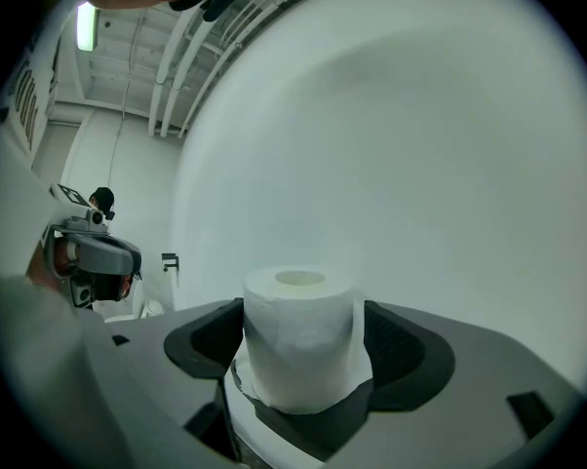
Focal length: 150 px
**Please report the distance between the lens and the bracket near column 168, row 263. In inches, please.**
around 30.9 in

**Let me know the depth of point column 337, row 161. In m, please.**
around 0.169 m

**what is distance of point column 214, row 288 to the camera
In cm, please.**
around 38.0 cm

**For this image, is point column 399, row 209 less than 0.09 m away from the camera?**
no

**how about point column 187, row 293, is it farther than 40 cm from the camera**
yes

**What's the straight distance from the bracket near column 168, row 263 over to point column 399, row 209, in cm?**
around 114.9 cm

